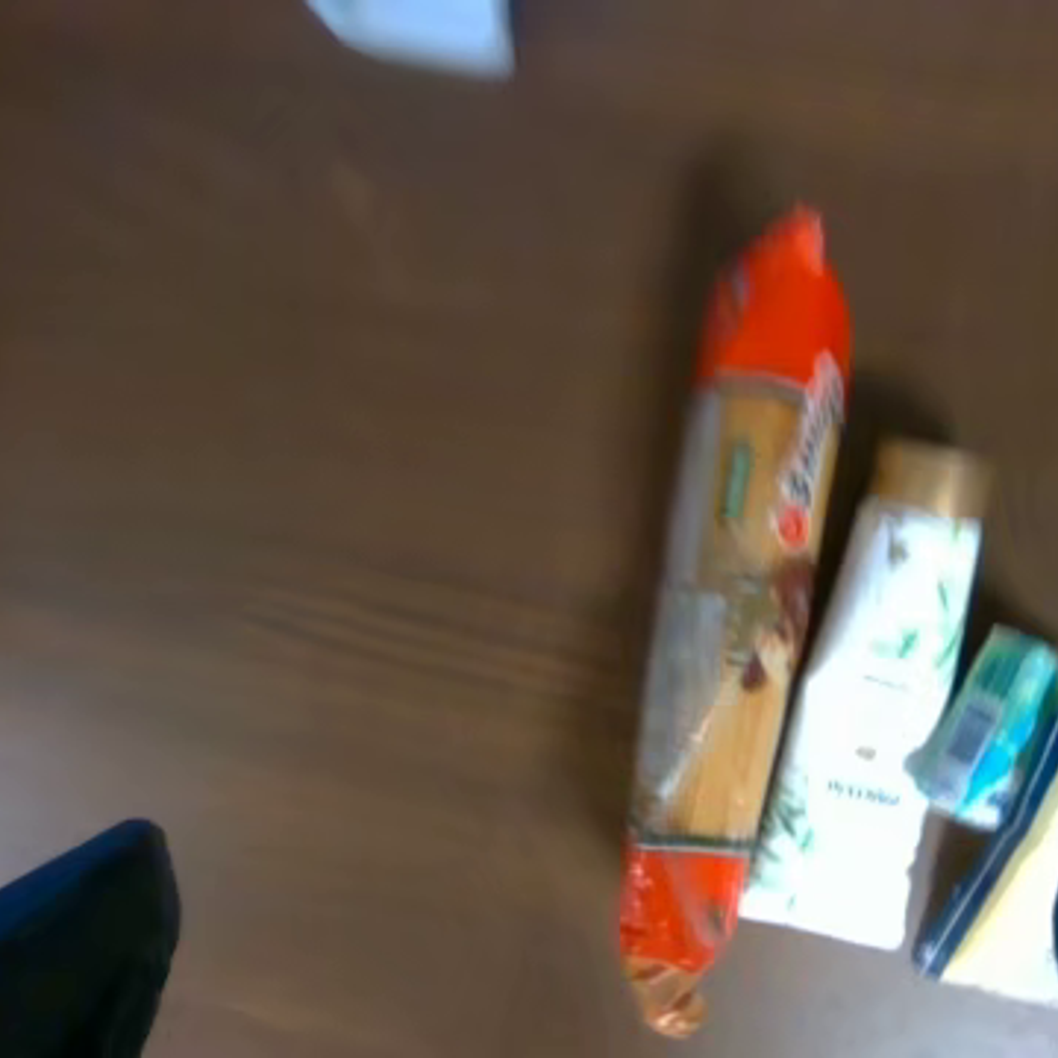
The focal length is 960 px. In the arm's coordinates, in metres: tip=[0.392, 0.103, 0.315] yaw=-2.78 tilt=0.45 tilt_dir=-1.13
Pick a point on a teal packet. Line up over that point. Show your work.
Teal packet: pixel (1027, 686)
Where the gripper would land: (643, 619)
Error right in the picture ≈ 0.150 m
Error up in the picture ≈ -0.021 m
Picture right, in the arm's axes = (cos(yaw), sin(yaw)) = (cos(-2.78), sin(-2.78)) = (-0.935, -0.354)
Picture up, in the arm's axes = (-sin(yaw), cos(yaw)) = (0.354, -0.935)
Move = error right · picture right + error up · picture up = 0.150 · (-0.935, -0.354) + (-0.021) · (0.354, -0.935) = (-0.148, -0.033) m
Goal = tip + move = (0.392, 0.103) + (-0.148, -0.033) = (0.244, 0.070) m
Distance to move = √((-0.148)² + (-0.033)²) = 0.152 m
Already lined up (within 0.02 m)? 0.152 ≥ 0.02, so no
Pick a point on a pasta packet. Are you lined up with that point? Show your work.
Pasta packet: pixel (774, 365)
Where the gripper would land: (643, 619)
Error right in the picture ≈ 0.050 m
Error up in the picture ≈ 0.102 m
Picture right, in the arm's axes = (cos(yaw), sin(yaw)) = (cos(-2.78), sin(-2.78)) = (-0.935, -0.354)
Picture up, in the arm's axes = (-sin(yaw), cos(yaw)) = (0.354, -0.935)
Move = error right · picture right + error up · picture up = 0.050 · (-0.935, -0.354) + 0.102 · (0.354, -0.935) = (-0.011, -0.113) m
Goal = tip + move = (0.392, 0.103) + (-0.011, -0.113) = (0.381, -0.010) m
Distance to move = √((-0.011)² + (-0.113)²) = 0.114 m
Lined up (within 0.02 m)? 0.114 ≥ 0.02, so no
